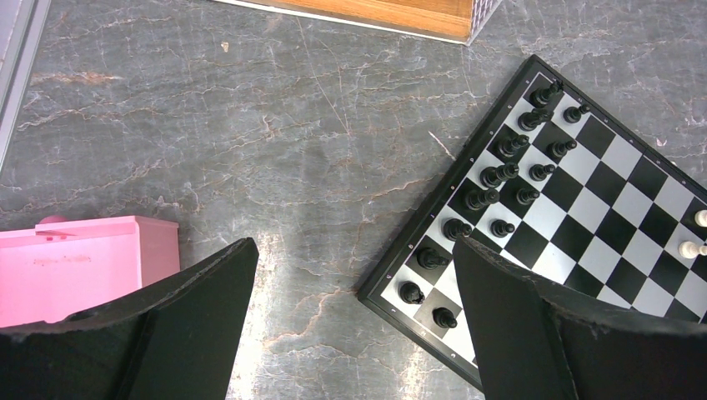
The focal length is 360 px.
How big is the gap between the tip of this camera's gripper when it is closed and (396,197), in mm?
181

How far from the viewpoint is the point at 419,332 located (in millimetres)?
300

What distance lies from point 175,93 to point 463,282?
29.6cm

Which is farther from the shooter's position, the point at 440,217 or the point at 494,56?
the point at 494,56

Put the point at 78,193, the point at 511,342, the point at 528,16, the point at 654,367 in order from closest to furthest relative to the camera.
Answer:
the point at 654,367
the point at 511,342
the point at 78,193
the point at 528,16

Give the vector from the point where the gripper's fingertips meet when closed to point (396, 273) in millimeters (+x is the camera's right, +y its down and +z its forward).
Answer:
(33, 43, 153)

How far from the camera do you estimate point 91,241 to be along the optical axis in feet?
0.95

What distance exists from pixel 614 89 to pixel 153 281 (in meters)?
0.45

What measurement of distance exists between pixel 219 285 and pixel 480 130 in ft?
0.92

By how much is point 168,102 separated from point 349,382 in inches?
11.36

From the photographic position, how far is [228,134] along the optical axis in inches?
12.45

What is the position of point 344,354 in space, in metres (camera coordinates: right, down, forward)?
(-0.012, 0.131, 0.306)

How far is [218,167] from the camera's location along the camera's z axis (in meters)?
0.31

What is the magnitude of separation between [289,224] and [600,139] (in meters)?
0.30

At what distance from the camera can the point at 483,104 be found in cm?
34.5

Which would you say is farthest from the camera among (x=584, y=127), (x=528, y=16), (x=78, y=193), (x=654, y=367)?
(x=528, y=16)

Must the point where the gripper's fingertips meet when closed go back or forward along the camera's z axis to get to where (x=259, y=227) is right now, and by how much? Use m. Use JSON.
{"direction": "forward", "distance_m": 0.161}

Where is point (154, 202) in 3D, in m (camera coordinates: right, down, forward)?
(-0.173, 0.002, 0.303)

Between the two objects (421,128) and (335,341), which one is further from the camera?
(421,128)

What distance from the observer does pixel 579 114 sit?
0.33 metres

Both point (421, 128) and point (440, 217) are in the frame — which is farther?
point (421, 128)

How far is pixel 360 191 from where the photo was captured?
32.3 cm

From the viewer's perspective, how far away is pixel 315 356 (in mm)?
304

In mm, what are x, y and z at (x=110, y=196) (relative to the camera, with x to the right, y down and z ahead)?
(-209, -4, 300)

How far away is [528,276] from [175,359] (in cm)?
9.3

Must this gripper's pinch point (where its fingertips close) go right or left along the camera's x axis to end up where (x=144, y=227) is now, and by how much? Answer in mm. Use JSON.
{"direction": "left", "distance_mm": 142}

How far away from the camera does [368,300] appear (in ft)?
0.98
